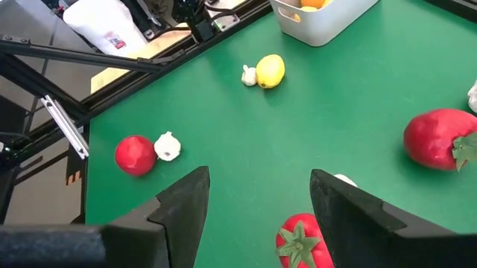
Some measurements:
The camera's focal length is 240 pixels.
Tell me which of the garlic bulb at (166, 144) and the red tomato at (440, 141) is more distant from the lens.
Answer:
the garlic bulb
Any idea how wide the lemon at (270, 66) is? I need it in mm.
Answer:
50 millimetres
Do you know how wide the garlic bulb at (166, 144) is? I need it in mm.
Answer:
41 millimetres
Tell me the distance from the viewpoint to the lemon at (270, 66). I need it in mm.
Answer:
414 millimetres
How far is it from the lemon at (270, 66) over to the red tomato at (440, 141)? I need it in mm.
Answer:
258 millimetres
